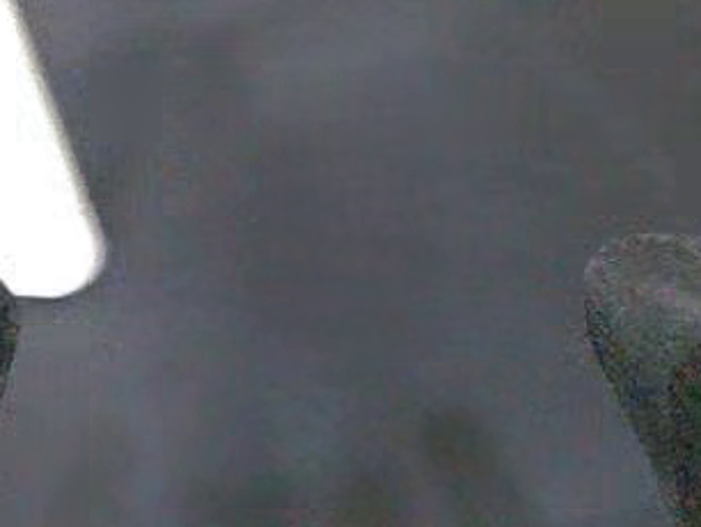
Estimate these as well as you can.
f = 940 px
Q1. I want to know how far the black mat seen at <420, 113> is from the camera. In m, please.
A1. Approximately 0.272m.

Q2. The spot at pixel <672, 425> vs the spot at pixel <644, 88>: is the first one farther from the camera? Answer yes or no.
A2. no

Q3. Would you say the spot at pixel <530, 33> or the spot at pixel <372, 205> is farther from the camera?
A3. My answer is the spot at pixel <530, 33>.

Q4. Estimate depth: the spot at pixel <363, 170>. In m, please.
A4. I'd say 0.257m.

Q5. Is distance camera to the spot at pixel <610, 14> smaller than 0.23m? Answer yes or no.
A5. no

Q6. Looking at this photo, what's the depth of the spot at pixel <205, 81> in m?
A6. Its depth is about 0.291m.

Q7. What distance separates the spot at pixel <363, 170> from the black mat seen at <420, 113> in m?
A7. The distance is about 0.028m.

